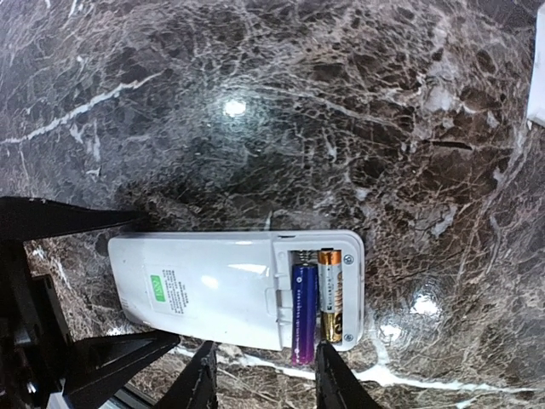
### Does the gold battery @ column 330, row 294 fall inside a 0.6 inches band around the gripper's pointing axis? (Note: this means at most that distance away.)
(Y/N)
N

### Answer left or right: which side of the blue battery @ column 304, row 311 is the hand on in the photo?
left

